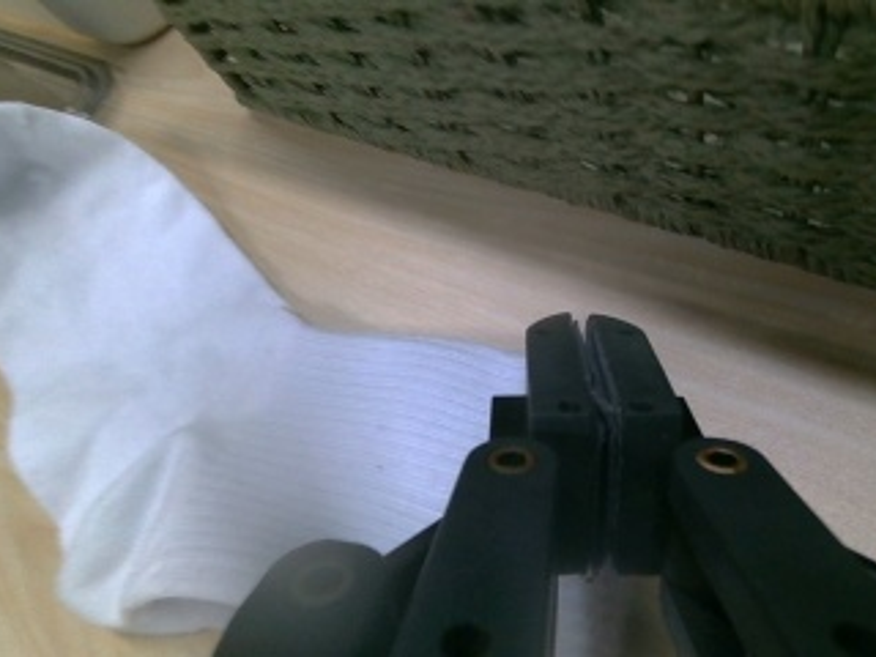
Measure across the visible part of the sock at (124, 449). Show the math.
Physical span ≈ 9.8 cm
Endpoints: (63, 562), (234, 250)
Span in the image = √((234 − 63)² + (562 − 250)²) = 356 px
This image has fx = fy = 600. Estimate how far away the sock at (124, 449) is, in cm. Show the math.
Distance = focal length × physical span ÷ span in the image = 600 × 9.8 ÷ 356 = 16.5 cm
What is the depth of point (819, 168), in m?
0.111
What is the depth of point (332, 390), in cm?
15.8
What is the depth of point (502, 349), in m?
0.154
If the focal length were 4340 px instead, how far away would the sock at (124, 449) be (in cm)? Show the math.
Distance = focal length × physical span ÷ span in the image = 4340 × 9.8 ÷ 356 = 119.5 cm
